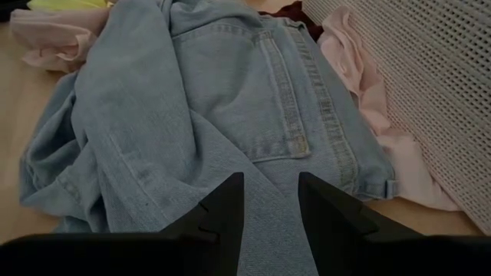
Q1. Would the pink garment located at [351, 61] need to be nudged right or left to be horizontally centred in the image? Return JSON.
A1. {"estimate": "left"}

Q2. In the camera view, which horizontal direction from the teal garment located at [205, 96] is the gripper in? Return JSON.
A2. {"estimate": "right"}

Q3. Is 30 centimetres of forward travel too little to carry the fingertips to the point where they line up with the pink garment located at [351, 61]? Return JSON.
A3. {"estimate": false}

